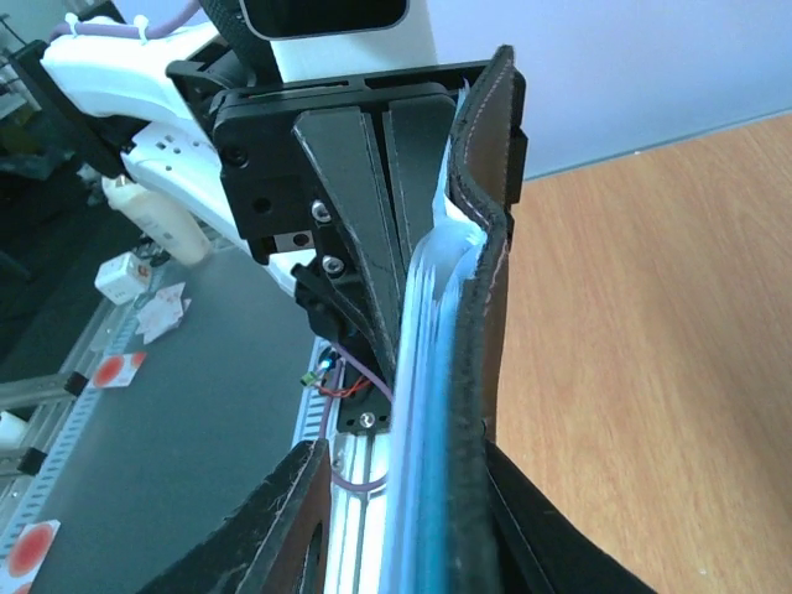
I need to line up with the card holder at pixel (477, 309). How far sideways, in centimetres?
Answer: My estimate is 1.3 centimetres to the right.
